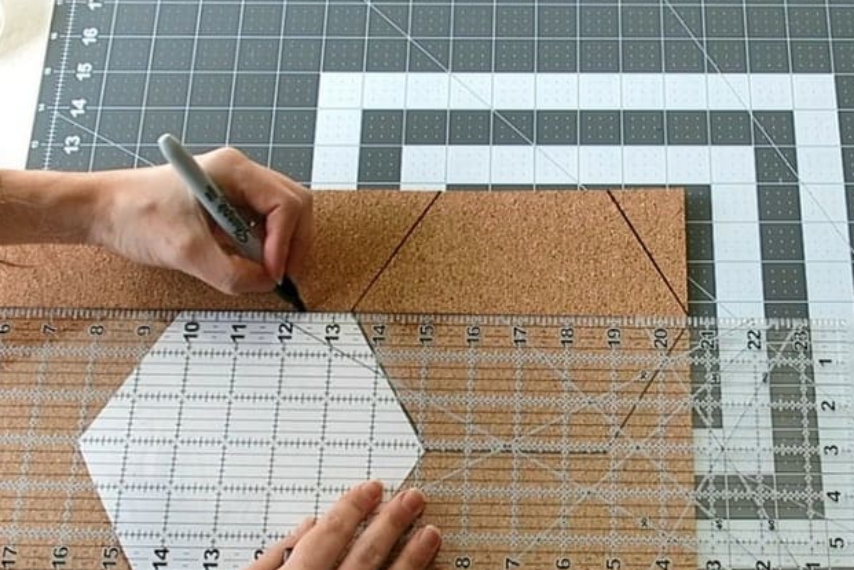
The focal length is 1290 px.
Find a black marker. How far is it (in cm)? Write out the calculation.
Pixel: (223, 211)
Endpoints: (161, 136), (303, 310)
Size in the image = √((303 - 161)² + (310 - 136)²) = 225 px
Physical size ≈ 11.7 cm
Distance = focal length × physical size / size in the image = 1290 × 11.7 / 225 = 67.1 cm
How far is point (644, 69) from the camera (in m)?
0.796
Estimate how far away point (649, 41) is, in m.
0.802
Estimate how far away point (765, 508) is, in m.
0.707
